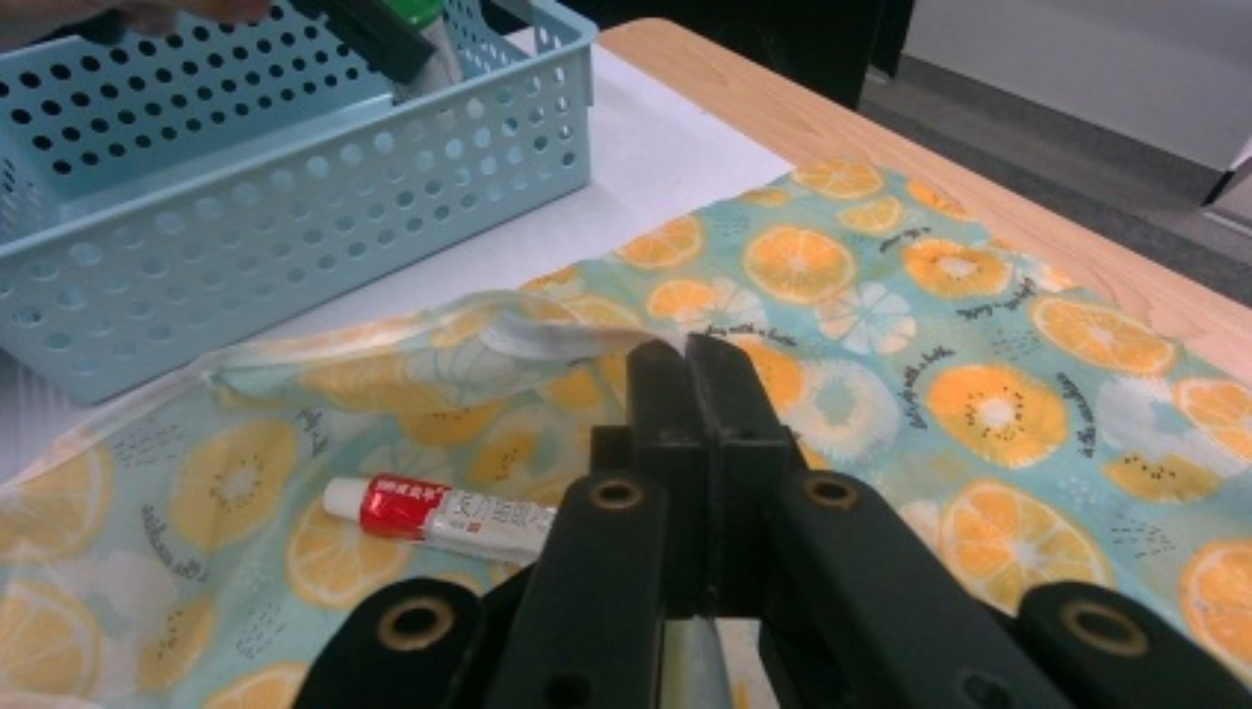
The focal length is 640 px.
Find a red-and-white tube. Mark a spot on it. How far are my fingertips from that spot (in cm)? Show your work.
Where the fingertips would meet: pixel (675, 391), depth ≈ 11.2 cm
Red-and-white tube: pixel (406, 509), depth ≈ 21.5 cm
Forward = object depth - fingertip depth = 21.5 - 11.2 = 10.3 cm
Right of the fingertips ≈ -8.2 cm
Down from the fingertips ≈ 4.6 cm
Straight-line distance = sqrt(forward^2 + right^2 + down^2) = sqrt(10.3^2 + (-8.2)^2 + 4.6^2) = 13.9 cm
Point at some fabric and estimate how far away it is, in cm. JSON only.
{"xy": [1046, 435], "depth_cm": 23.3}
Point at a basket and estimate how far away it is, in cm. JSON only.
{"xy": [228, 184], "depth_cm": 25.0}
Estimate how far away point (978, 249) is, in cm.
29.9
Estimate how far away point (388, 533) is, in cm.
22.0
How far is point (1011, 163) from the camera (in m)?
1.405
